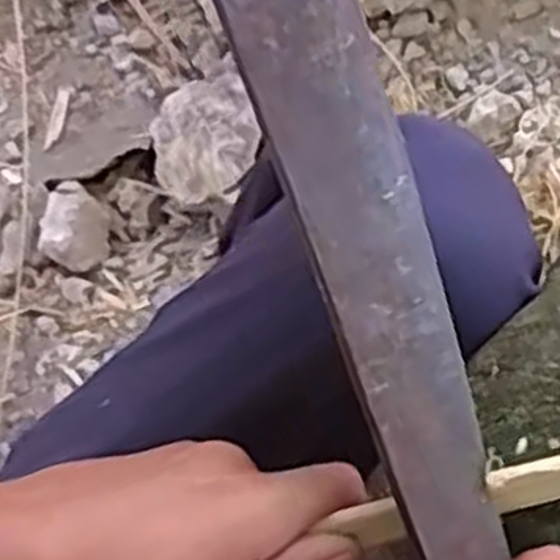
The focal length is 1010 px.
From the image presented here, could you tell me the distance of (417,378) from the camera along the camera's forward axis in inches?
12.99

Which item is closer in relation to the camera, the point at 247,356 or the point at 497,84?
the point at 247,356

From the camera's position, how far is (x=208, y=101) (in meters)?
0.977

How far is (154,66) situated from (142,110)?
47 millimetres

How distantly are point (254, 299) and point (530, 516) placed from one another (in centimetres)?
14.0

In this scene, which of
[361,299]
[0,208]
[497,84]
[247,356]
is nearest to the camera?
[361,299]

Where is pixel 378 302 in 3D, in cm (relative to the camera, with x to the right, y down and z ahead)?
(3.2, 0.7, 32.6)

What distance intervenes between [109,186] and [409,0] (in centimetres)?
37.0

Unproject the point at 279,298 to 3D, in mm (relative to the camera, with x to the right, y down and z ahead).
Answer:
(0, 7, 403)

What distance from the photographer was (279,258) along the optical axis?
410 mm

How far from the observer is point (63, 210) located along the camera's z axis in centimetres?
105.1

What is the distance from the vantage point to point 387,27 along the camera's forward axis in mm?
1015

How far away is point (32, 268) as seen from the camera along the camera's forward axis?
1.064m

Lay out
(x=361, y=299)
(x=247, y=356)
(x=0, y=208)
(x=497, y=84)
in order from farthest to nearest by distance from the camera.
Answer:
(x=0, y=208) > (x=497, y=84) > (x=247, y=356) > (x=361, y=299)

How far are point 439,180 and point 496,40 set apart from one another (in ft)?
2.076

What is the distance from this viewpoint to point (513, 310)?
405 millimetres

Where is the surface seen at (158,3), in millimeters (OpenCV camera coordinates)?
(-122, -284, 1103)

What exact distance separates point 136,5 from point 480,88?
1.249ft

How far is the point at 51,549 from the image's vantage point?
0.315 metres

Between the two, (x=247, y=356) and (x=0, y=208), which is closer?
(x=247, y=356)

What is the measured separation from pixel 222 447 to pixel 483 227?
0.453ft

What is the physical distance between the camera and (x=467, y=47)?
3.238 ft
